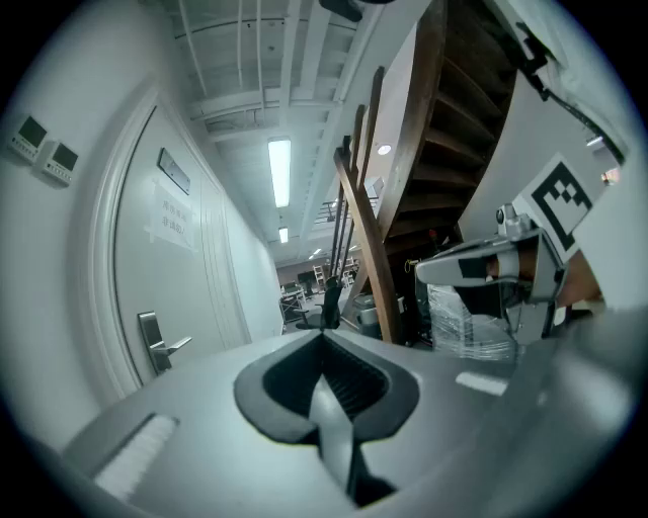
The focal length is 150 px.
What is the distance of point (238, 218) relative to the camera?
1.669 m

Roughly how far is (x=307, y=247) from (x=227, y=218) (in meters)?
2.887

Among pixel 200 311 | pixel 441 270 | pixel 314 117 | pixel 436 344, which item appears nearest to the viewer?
pixel 441 270

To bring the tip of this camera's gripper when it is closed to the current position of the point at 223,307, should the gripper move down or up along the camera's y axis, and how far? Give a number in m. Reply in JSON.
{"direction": "down", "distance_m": 0.252}

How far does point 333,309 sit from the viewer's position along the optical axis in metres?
1.965

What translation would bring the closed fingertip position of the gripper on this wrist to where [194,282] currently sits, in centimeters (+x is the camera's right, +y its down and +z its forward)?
(-62.2, 6.4, 49.3)

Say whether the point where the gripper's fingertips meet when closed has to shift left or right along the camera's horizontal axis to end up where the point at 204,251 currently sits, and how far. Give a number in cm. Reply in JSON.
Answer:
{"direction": "left", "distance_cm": 69.2}

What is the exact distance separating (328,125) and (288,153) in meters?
0.503

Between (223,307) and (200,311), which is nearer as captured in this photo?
(200,311)

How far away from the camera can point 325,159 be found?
150.2 cm

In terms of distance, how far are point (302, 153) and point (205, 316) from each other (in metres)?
1.827

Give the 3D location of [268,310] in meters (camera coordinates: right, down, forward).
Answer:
(-0.865, 0.826, 2.291)

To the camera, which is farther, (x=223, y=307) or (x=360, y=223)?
(x=360, y=223)

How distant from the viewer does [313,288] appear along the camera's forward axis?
407.6 centimetres

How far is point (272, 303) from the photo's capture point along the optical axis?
278.9 centimetres

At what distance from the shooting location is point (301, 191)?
7.941ft

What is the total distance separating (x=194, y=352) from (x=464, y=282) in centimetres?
81.5

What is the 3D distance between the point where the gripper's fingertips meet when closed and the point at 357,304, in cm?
171.1

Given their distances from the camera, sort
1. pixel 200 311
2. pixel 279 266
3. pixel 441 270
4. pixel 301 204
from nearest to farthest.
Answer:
pixel 441 270, pixel 200 311, pixel 301 204, pixel 279 266

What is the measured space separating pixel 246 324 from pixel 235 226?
102.3 centimetres

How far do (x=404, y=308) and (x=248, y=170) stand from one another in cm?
246.2

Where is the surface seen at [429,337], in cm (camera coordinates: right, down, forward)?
(115.2, 85.7, 134.6)

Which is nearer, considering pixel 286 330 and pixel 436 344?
pixel 436 344

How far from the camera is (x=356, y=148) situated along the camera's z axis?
114.7 cm

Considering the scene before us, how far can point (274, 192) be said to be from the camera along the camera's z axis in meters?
1.689

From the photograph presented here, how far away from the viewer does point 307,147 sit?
1.500 meters

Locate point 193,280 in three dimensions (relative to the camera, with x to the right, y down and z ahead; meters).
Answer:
(-0.616, 0.107, 0.598)
